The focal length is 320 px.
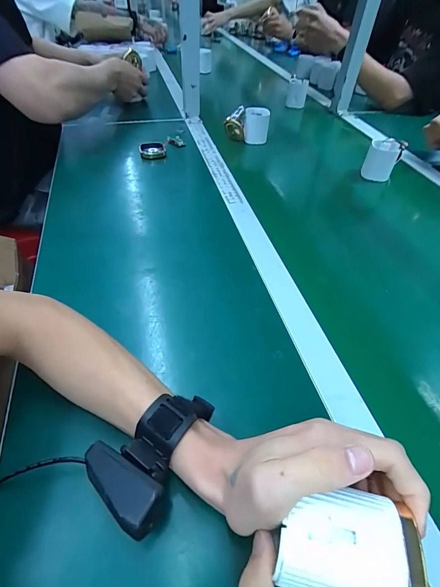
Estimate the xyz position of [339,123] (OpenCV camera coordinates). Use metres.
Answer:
(0.338, -0.480, 0.894)

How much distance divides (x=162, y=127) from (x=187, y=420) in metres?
0.76

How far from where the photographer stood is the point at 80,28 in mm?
1059

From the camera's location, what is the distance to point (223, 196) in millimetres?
568

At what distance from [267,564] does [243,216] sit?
1.499 ft

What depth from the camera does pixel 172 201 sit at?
0.55 m

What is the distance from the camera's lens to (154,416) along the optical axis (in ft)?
0.79

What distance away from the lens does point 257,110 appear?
2.306 feet

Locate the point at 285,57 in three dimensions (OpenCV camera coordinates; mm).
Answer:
(295, -1055, 1412)

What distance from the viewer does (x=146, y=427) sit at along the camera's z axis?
9.46 inches

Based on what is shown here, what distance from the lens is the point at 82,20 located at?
39.34 inches

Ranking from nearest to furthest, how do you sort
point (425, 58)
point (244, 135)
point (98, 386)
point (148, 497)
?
point (148, 497)
point (98, 386)
point (244, 135)
point (425, 58)

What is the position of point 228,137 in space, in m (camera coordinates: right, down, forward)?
(0.021, -0.376, 0.762)

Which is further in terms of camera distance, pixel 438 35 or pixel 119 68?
pixel 438 35

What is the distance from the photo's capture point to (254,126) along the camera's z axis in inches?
28.69

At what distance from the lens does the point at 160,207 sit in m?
0.54

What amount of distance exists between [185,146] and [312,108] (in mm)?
498

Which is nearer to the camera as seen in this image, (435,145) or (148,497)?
(148,497)

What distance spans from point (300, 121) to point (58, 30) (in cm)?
112.1

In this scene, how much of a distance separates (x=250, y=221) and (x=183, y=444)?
1.228 ft

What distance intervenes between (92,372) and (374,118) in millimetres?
1019

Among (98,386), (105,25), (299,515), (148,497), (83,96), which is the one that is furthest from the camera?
(105,25)

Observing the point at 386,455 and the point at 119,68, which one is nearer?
the point at 386,455
